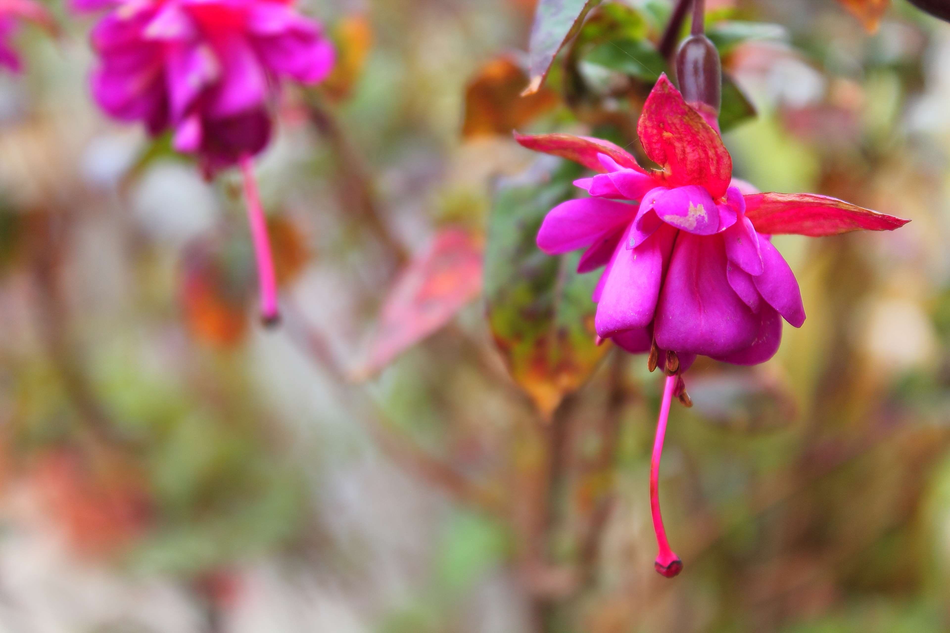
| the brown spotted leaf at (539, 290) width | 2.0 cm |
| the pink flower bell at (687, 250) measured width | 5.0 cm |
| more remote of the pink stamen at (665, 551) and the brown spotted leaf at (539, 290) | The brown spotted leaf |
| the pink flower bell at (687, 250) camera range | 12.9 cm |
